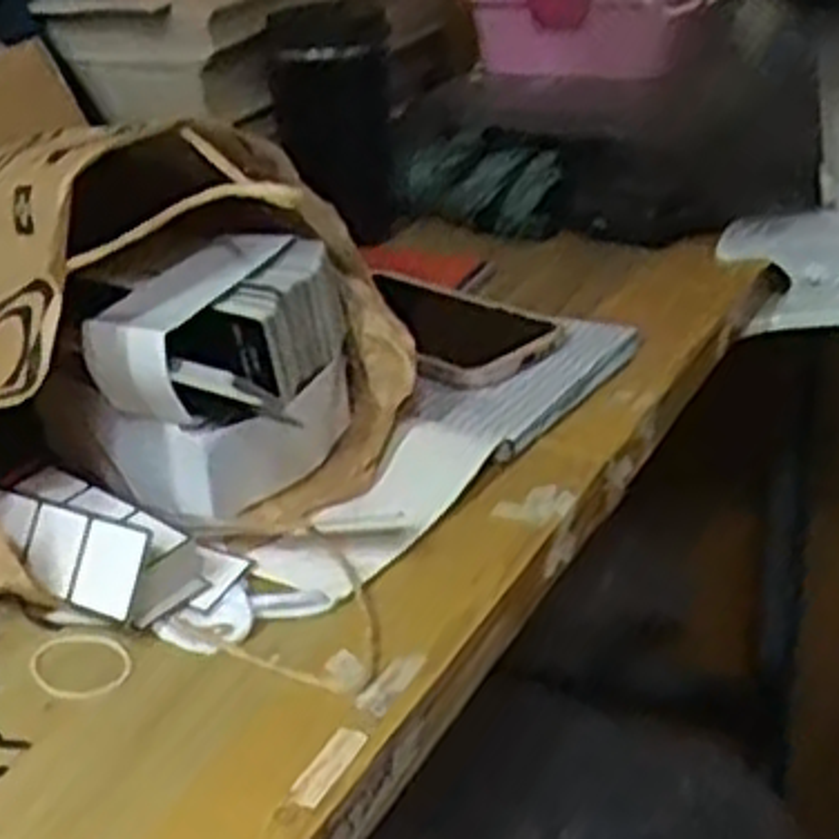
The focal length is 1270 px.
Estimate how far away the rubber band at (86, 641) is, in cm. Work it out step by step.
Opposite edges: (27, 666), (133, 666)
Real size ≈ 4.1 cm
Size in pixels = 133 - 27 = 106 px
Distance = focal length · real size / size in pixels = 1270 · 4.1 / 106 = 49.1 cm
